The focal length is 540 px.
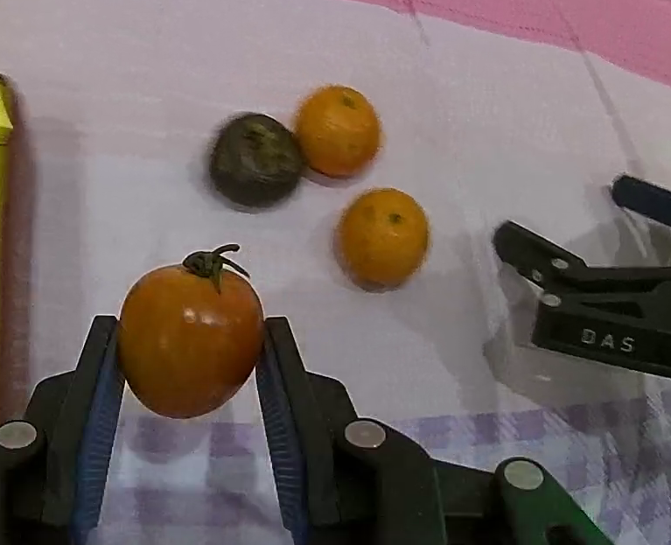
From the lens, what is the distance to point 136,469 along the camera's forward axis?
16.8cm

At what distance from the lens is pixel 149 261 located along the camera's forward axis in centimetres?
20.2

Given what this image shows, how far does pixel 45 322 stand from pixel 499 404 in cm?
18.5

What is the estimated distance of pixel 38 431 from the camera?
0.241 ft

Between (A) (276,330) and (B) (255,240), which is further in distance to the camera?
(B) (255,240)

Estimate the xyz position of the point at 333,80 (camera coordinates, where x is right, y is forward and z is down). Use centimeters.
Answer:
(0.2, 27.2, -10.0)

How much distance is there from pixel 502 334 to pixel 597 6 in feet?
1.14

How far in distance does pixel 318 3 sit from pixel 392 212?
17.0cm

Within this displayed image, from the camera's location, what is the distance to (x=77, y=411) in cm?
8.1

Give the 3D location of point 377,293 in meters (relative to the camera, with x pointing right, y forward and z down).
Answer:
(0.018, 0.224, 0.009)

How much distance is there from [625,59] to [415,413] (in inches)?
13.68

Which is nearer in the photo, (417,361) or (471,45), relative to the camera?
(417,361)

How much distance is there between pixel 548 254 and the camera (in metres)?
0.22

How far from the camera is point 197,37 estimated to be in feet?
0.86

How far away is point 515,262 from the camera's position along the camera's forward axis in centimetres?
23.3

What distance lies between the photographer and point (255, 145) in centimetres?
21.1

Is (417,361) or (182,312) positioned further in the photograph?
(417,361)
